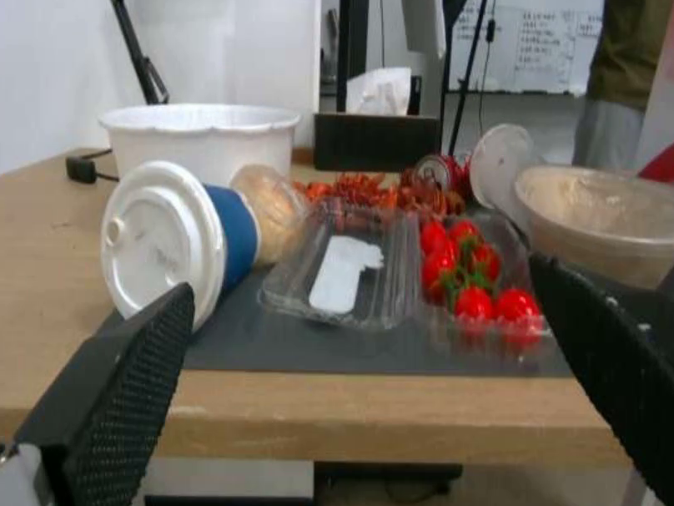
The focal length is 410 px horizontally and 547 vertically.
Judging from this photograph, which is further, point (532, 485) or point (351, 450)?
point (532, 485)

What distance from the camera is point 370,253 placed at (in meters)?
0.37

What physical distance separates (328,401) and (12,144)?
889mm

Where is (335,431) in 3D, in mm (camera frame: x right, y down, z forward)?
(-1, 72, 217)

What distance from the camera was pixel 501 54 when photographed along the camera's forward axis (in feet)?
8.16

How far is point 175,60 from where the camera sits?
0.77 m

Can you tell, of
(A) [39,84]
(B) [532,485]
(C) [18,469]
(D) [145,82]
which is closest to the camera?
(C) [18,469]

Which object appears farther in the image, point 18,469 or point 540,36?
point 540,36

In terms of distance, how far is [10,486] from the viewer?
61 millimetres

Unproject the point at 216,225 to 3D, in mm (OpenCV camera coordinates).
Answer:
(-74, -13, 249)

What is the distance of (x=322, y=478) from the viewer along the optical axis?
1126 millimetres

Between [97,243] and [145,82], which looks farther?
[145,82]

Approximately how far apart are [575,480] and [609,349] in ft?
4.61

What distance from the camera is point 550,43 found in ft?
8.17

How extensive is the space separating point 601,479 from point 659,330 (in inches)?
57.16

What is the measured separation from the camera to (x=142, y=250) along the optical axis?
247 mm

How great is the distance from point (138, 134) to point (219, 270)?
0.19 metres

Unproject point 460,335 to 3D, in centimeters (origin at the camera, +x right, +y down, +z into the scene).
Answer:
(7.5, 3.8, 25.0)

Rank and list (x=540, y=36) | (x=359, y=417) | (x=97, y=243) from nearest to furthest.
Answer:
(x=359, y=417), (x=97, y=243), (x=540, y=36)

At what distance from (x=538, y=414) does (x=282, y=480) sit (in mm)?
920

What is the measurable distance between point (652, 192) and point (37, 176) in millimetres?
780

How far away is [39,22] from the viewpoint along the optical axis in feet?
2.41

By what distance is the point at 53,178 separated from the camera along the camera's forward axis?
0.59 m
